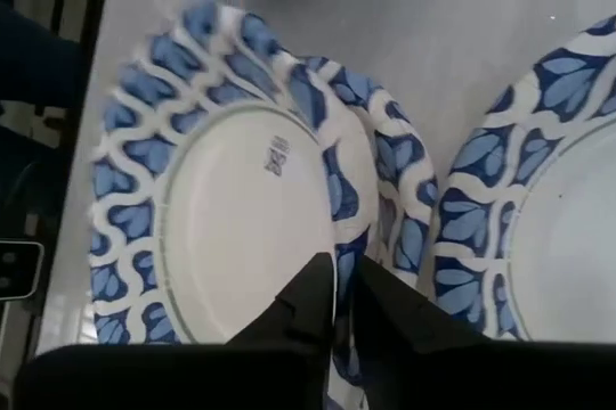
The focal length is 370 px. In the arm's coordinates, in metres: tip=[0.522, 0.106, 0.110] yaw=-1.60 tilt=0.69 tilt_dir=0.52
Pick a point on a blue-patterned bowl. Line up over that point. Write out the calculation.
Blue-patterned bowl: at (592, 84)
Where the gripper would land: (388, 277)
Gap right in the image ≈ 0.084 m
Gap up in the image ≈ 0.068 m
Image right, in the arm's axes = (cos(yaw), sin(yaw)) = (cos(-1.60), sin(-1.60)) = (-0.029, -1.000)
Image up, in the arm's axes = (-sin(yaw), cos(yaw)) = (1.000, -0.029)
Move = gap right × image right + gap up × image up = 0.084 × (-0.029, -1.000) + 0.068 × (1.000, -0.029) = (0.066, -0.086) m
Goal = tip + move = (0.522, 0.106) + (0.066, -0.086) = (0.588, 0.020) m
Distance to move = √(0.066² + (-0.086)²) = 0.108 m
Lined up to begin with (within 0.02 m)? 0.108 ≥ 0.02, so no
